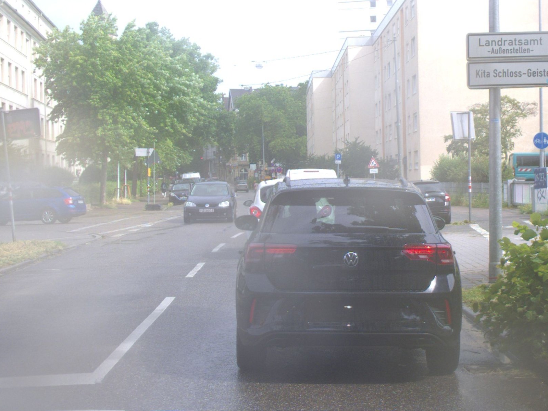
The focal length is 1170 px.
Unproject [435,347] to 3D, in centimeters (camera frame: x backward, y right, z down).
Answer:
(-873, 120, 105)

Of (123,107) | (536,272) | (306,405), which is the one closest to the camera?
(306,405)

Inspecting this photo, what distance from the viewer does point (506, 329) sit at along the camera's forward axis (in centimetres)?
970

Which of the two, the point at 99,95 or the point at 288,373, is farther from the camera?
the point at 99,95

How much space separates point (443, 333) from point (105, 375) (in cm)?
263

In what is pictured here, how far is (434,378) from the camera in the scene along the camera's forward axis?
8800mm

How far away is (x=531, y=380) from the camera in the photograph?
9.15 m

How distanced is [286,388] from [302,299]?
66 cm

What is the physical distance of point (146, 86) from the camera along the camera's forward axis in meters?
64.1

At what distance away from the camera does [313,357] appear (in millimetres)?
8781

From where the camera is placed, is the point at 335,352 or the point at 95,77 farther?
the point at 95,77

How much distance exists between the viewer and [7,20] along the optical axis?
7797 centimetres

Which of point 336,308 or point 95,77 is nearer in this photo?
point 336,308

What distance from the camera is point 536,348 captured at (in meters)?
9.58

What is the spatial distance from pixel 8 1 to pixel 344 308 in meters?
72.8

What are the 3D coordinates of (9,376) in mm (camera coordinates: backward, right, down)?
(-9354, -2103, 1349)

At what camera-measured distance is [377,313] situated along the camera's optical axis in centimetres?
871

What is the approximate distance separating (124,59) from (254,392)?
57.7 metres

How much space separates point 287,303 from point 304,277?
24cm

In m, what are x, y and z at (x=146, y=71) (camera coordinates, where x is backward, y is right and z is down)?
(-63.10, -6.87, -7.17)

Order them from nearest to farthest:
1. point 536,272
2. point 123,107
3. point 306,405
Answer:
point 306,405 → point 536,272 → point 123,107

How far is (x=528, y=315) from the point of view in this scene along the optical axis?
31.7 ft

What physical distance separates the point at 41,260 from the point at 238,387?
1530cm
